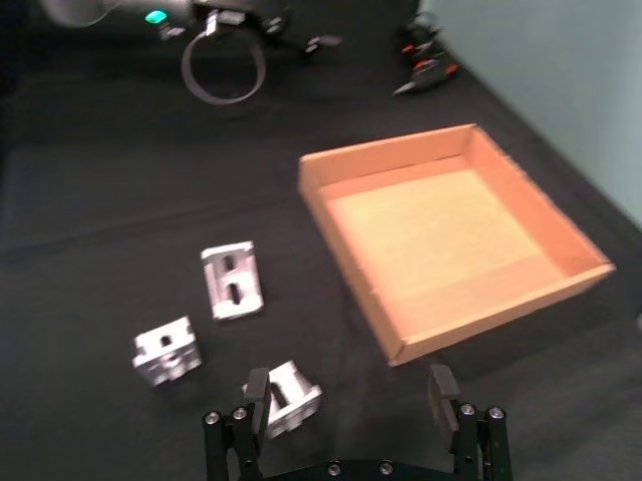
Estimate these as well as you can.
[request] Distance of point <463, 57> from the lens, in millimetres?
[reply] Estimated at 998 mm.
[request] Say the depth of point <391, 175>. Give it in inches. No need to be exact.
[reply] That's 17 in.
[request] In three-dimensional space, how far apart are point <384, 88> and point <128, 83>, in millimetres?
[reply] About 326 mm.
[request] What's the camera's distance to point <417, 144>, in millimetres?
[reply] Approximately 419 mm.
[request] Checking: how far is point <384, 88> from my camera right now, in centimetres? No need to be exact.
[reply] It's 53 cm away.
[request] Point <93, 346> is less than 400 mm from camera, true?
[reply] Yep
